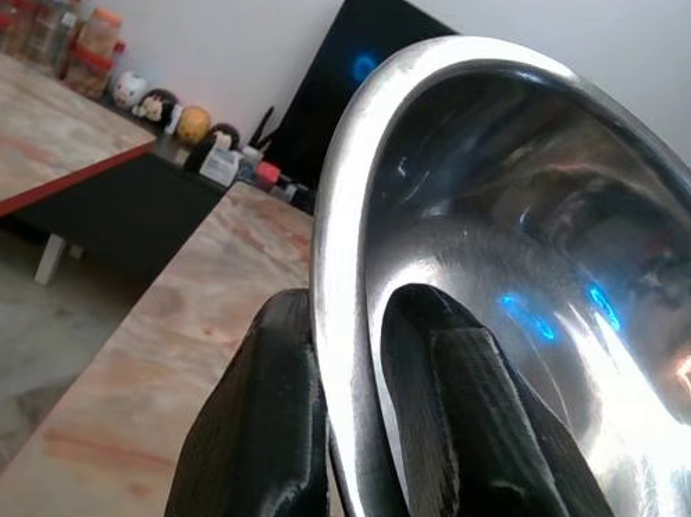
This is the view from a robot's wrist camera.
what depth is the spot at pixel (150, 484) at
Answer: 0.302 m.
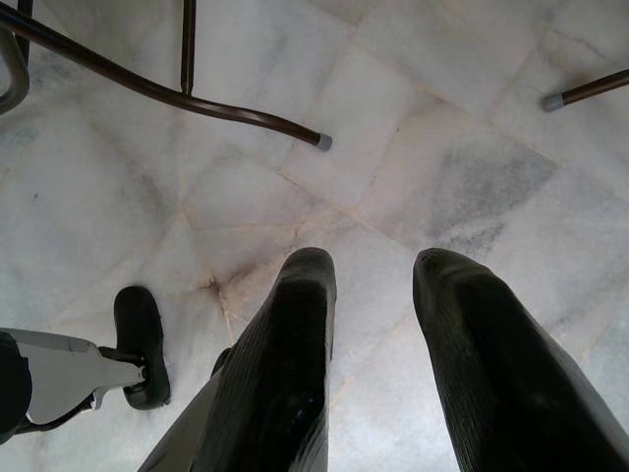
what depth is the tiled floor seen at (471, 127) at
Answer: 0.675 m.
